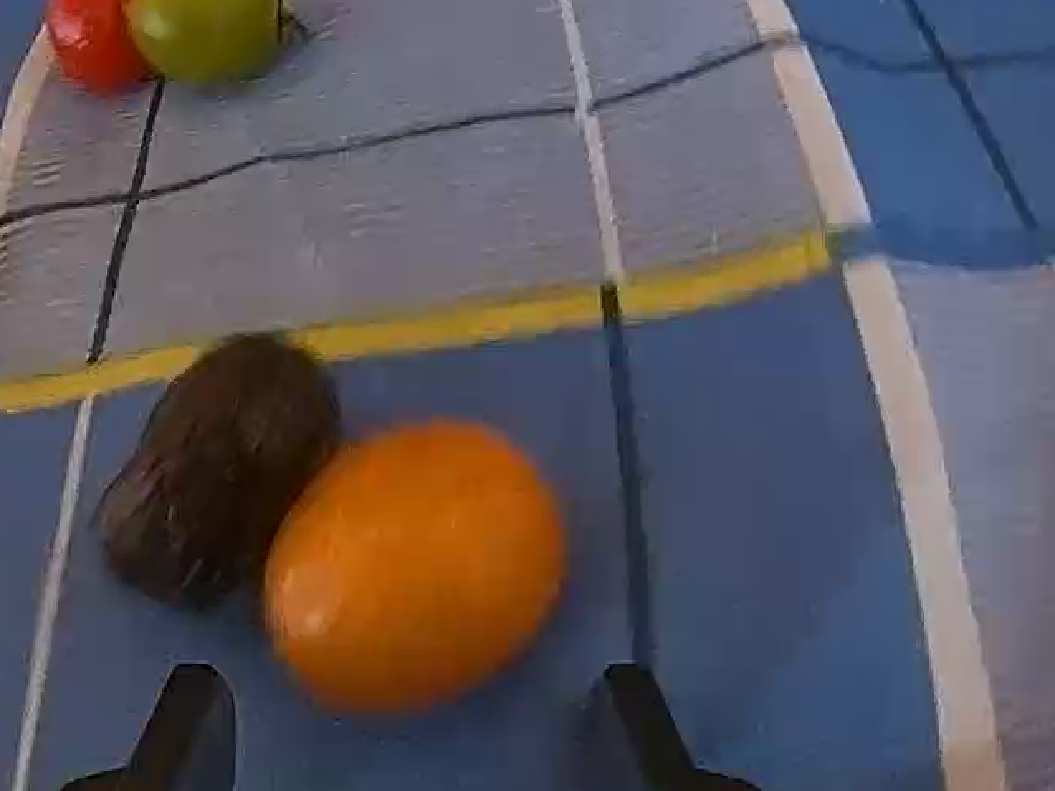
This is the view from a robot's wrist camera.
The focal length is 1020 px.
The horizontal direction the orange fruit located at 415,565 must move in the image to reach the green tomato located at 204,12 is left.
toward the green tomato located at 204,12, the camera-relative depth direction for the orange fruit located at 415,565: farther
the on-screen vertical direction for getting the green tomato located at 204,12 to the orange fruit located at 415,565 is down
